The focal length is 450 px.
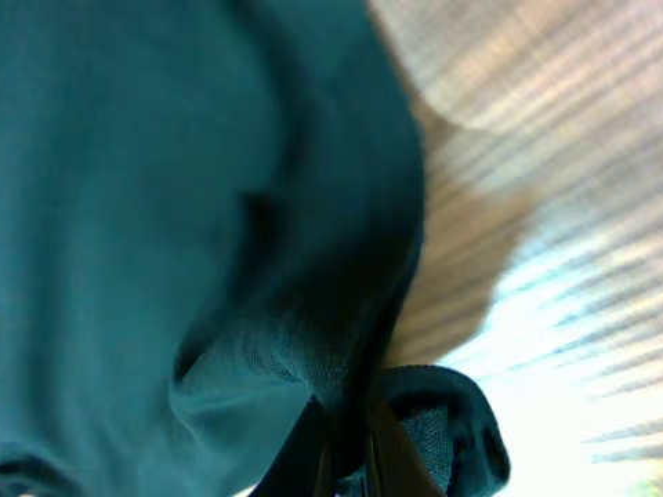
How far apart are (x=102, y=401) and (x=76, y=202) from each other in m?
0.145

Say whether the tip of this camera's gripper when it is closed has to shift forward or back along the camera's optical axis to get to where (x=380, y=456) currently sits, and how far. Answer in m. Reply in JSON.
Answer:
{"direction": "back", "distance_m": 0.031}

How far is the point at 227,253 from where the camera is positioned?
157 mm

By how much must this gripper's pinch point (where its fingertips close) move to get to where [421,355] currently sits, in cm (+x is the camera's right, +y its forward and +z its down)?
(2.6, 5.9, 0.2)

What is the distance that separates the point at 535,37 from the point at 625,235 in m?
0.052

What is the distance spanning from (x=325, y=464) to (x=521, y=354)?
0.094 metres

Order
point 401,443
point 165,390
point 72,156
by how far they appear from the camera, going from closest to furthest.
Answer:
point 401,443 → point 72,156 → point 165,390

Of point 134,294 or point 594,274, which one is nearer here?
point 594,274

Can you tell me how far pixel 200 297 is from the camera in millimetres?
177

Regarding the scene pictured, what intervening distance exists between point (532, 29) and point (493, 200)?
4.0 centimetres

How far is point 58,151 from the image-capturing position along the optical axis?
0.159 m

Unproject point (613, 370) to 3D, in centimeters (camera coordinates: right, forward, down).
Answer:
(8.3, 12.7, 3.6)

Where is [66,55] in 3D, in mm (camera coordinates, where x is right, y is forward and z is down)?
(-77, 134, -56)

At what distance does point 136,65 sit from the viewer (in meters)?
0.127

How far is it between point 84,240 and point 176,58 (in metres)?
0.098

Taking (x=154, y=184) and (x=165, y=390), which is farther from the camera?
(x=165, y=390)

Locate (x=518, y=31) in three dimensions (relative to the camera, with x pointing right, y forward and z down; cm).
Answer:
(3.8, 8.9, -4.4)

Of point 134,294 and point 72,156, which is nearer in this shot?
point 72,156

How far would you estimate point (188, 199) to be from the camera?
14.9cm

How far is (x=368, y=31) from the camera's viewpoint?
0.099m

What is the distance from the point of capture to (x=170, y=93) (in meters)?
0.128

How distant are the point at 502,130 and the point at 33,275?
21.1 centimetres

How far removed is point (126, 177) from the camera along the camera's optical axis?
0.507 feet

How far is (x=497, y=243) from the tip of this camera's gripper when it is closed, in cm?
5.8

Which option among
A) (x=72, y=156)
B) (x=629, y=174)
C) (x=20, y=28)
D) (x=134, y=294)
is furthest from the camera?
(x=134, y=294)

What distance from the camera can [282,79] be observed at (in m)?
0.112

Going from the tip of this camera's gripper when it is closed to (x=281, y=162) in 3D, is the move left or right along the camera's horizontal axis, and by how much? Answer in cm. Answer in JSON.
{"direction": "left", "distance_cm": 1.9}
